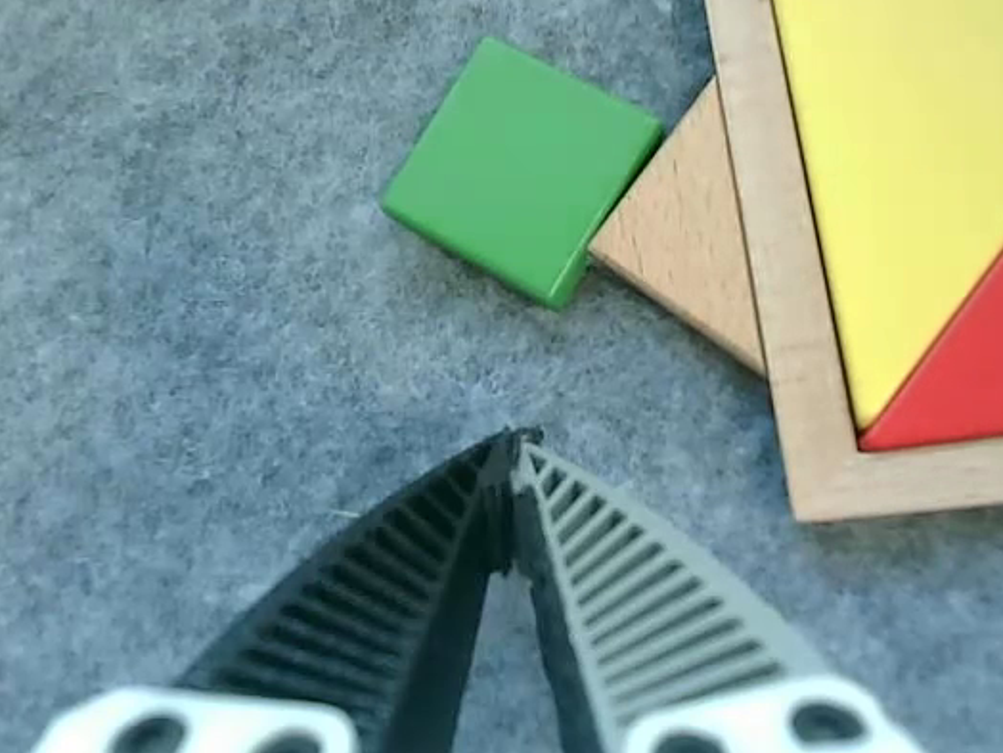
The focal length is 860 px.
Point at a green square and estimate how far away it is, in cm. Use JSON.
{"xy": [529, 154], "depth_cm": 14.5}
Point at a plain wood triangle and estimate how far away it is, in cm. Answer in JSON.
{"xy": [674, 236], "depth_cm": 13.8}
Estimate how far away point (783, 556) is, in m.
0.13
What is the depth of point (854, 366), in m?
0.13
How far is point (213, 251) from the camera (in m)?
0.17
